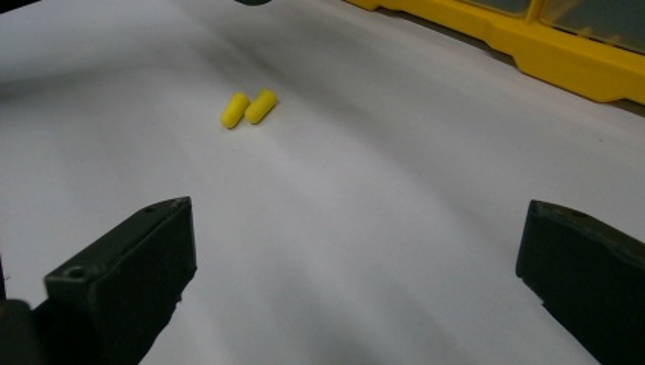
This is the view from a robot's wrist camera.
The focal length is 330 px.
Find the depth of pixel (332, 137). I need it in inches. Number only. 7.9
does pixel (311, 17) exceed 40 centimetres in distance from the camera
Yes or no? no
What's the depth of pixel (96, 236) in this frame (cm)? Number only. 17.6
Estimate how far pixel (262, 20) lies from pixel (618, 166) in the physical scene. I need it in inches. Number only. 11.5
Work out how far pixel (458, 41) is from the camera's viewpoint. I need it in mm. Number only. 249
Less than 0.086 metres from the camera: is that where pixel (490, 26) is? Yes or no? no
